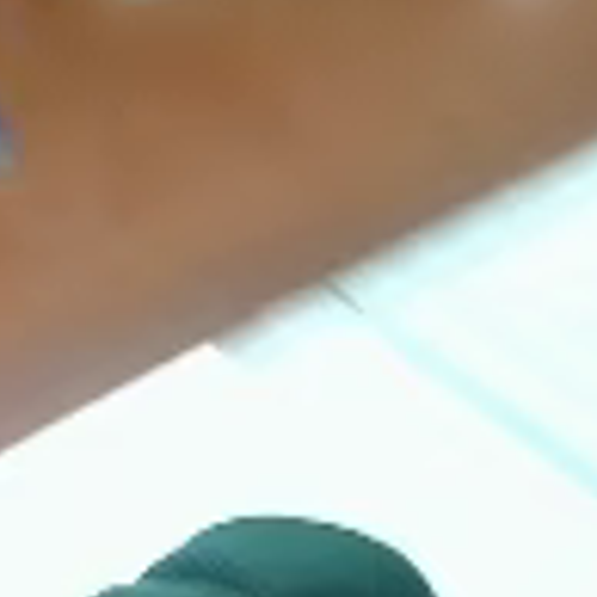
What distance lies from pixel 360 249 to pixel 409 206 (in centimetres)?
6.5

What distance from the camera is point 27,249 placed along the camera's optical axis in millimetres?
940

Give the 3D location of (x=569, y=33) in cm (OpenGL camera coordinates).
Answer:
(22.0, 21.5, -123.2)

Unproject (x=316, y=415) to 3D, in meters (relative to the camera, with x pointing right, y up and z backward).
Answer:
(0.011, -0.068, -0.856)

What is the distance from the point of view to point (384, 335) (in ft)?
3.009

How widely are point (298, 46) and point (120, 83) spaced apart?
15.2cm

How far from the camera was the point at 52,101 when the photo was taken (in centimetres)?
107.2

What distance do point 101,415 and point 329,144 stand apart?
0.323 m

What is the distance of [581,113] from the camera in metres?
1.140

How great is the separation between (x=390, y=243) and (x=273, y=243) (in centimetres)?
7.9

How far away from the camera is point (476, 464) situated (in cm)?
83.9

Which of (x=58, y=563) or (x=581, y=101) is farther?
(x=581, y=101)

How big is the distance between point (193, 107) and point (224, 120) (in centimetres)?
2.5

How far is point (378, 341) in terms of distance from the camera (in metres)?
0.913

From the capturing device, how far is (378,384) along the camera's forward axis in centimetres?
88.3

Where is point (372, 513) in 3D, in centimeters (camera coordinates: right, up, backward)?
(4.0, -11.7, -80.0)

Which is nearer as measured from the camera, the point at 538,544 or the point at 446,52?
the point at 538,544

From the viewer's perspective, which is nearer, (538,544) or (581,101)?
(538,544)

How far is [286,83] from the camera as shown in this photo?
1126mm

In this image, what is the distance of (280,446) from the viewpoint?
2.729ft

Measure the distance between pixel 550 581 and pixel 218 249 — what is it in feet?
1.047
